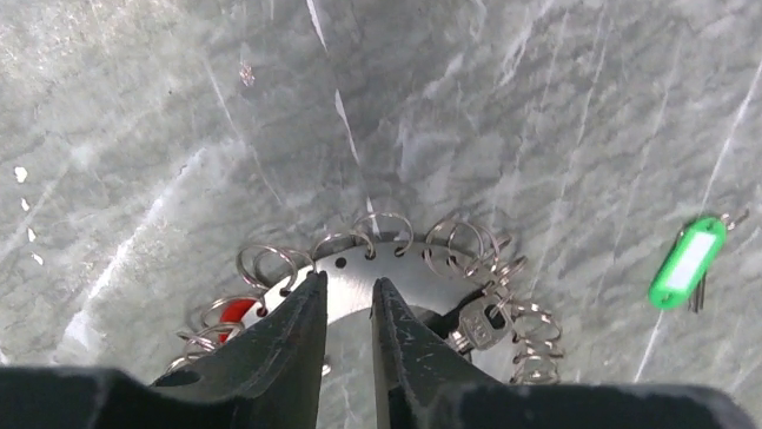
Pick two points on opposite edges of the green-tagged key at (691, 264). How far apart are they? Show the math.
True size ≈ 4.8 cm
Edge pixels: (669, 308), (716, 217)
Size in pixels = √((716 - 669)² + (308 - 217)²) = 102 px
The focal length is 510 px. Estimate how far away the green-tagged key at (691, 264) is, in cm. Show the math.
Depth = focal length · true size / size in pixels = 510 · 4.8 / 102 = 24.0 cm
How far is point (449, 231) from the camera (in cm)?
19.9
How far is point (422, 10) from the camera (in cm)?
16.3
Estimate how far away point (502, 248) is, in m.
0.208
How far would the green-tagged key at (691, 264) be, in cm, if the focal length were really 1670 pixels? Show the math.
Depth = focal length · true size / size in pixels = 1670 · 4.8 / 102 = 78.6 cm
